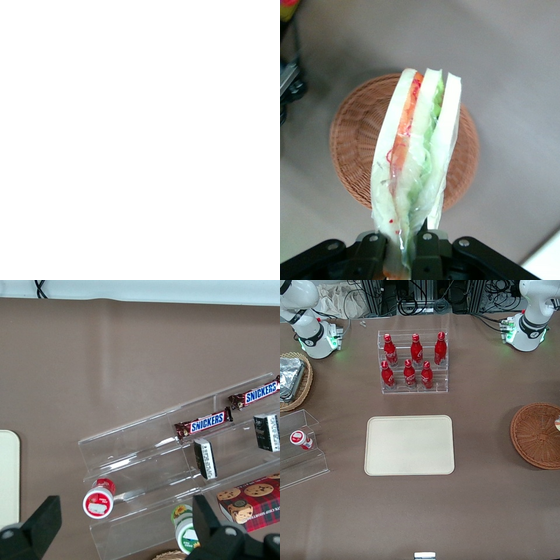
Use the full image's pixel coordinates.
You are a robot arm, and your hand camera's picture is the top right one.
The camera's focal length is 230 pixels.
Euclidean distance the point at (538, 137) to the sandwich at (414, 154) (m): 0.396
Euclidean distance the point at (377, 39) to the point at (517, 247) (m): 0.555
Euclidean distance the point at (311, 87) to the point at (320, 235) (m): 0.365
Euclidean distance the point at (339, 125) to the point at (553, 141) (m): 0.435
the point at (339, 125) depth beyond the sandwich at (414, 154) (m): 0.312
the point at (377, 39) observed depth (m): 0.463
